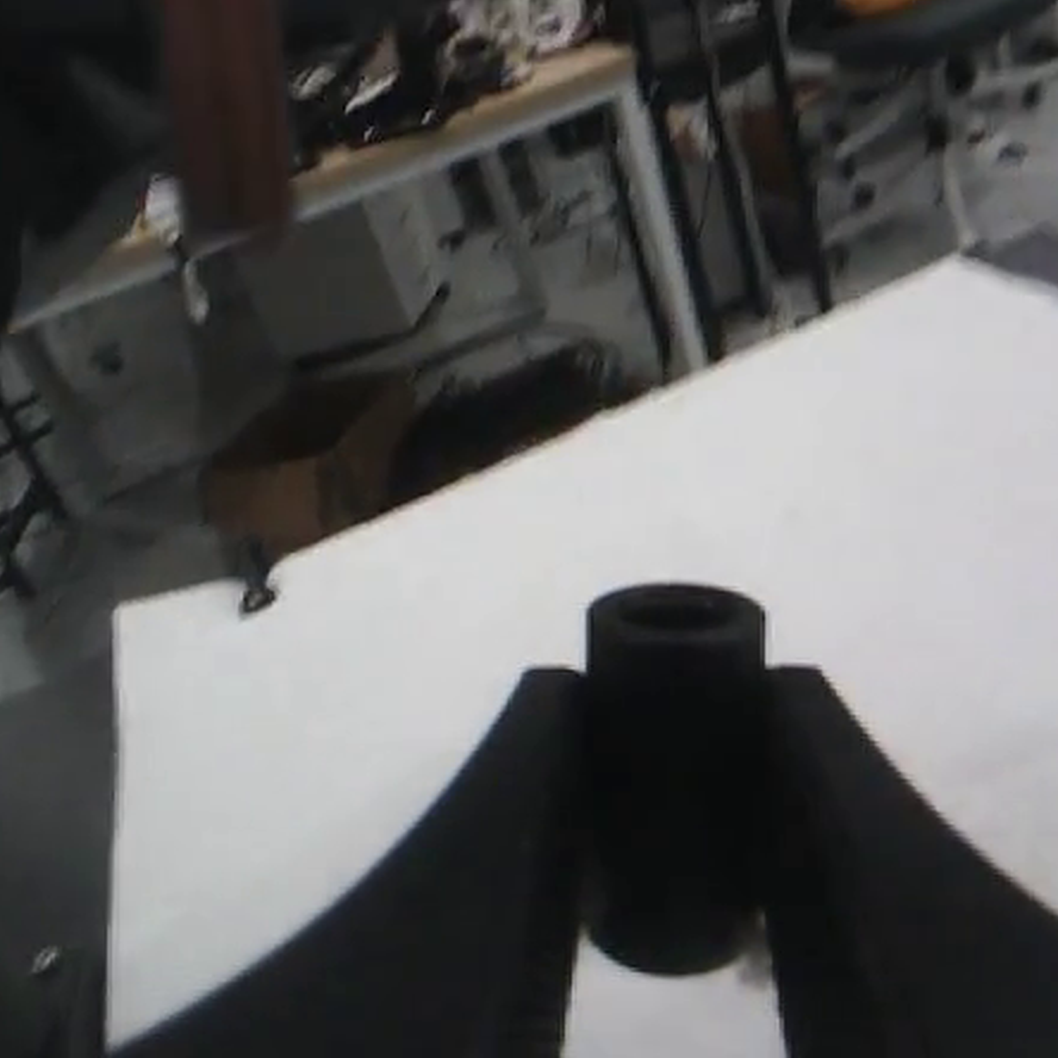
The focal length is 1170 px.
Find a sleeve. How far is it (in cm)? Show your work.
Position in the image: (670, 820)
Endpoints: (674, 584), (679, 975)
Span in the image = √((679 - 674)² + (975 - 584)²) = 391 px
True span ≈ 3.5 cm
Depth = focal length · true span / span in the image = 1170 · 3.5 / 391 = 10.5 cm
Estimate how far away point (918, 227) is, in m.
2.868
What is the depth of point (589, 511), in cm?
68.9
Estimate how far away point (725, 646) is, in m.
0.104
